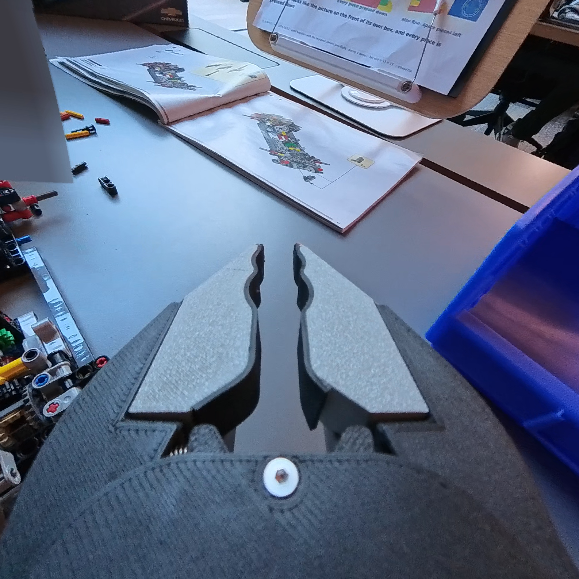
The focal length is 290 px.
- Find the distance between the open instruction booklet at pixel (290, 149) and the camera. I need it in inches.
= 13.6
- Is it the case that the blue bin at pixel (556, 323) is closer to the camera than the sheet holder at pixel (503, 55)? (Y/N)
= Y
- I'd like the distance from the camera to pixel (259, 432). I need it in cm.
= 16.3
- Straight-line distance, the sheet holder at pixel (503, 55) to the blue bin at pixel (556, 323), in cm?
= 27.2
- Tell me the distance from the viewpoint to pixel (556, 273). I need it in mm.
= 275
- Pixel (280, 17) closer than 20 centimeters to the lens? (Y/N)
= N
